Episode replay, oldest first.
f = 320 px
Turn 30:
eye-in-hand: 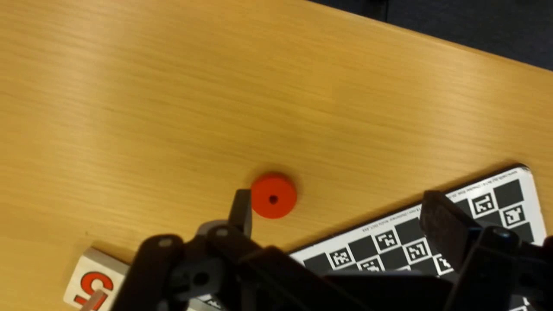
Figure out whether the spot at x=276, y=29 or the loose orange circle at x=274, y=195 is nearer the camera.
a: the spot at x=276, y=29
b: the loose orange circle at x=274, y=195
a
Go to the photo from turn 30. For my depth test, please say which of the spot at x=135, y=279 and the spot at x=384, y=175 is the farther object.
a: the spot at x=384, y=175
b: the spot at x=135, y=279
a
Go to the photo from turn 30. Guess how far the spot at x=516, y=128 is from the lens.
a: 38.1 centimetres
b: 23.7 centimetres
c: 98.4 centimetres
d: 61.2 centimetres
b
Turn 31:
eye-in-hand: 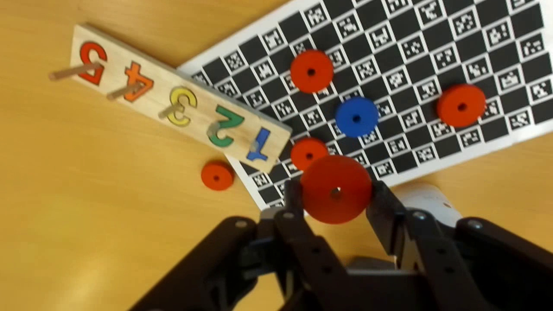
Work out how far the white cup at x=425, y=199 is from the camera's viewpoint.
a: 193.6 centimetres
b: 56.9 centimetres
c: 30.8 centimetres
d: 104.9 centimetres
c
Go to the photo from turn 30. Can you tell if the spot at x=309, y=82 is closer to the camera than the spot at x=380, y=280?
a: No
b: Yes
a
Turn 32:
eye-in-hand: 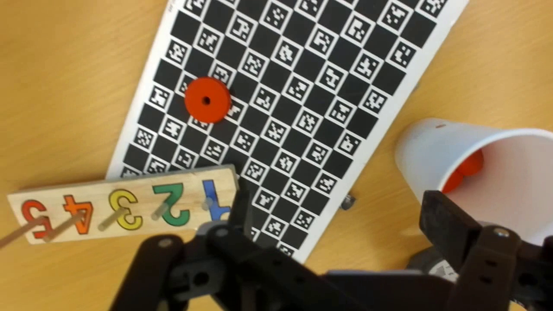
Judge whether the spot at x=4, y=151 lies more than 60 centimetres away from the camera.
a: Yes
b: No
b
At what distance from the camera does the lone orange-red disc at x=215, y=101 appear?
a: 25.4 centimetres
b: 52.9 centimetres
a
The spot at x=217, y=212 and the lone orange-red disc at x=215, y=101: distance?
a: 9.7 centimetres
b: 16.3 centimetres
a
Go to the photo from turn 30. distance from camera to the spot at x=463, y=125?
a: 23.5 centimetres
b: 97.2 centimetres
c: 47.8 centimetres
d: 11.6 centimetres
a
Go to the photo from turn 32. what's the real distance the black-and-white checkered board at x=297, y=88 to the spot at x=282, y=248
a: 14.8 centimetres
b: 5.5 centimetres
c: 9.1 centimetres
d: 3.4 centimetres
a
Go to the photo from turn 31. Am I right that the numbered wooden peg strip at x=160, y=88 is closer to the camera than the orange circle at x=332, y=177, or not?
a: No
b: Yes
a
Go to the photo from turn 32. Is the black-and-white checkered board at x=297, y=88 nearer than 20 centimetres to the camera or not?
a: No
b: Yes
a
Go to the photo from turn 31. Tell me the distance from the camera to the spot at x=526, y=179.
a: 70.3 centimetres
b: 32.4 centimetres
b
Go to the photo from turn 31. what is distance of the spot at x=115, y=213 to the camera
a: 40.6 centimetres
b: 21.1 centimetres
a
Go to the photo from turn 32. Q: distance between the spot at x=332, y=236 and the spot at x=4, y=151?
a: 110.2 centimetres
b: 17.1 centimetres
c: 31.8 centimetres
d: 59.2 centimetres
c
